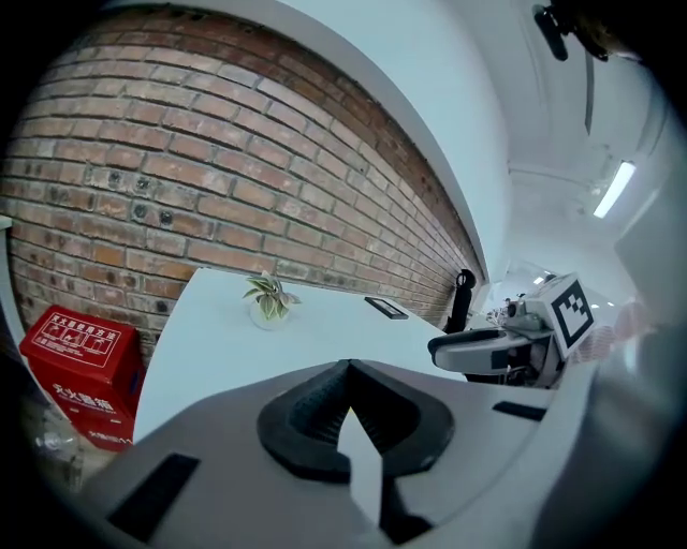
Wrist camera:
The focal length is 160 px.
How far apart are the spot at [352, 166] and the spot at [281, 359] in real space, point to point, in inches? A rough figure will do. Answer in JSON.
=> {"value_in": 22}
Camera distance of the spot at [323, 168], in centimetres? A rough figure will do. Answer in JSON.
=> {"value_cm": 43}
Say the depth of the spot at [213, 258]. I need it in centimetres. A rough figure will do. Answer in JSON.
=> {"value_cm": 35}
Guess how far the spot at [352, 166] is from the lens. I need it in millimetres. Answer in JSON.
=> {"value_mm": 472}
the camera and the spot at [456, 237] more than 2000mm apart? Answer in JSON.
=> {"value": false}
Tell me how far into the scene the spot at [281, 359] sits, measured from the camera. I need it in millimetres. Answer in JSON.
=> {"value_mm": 199}
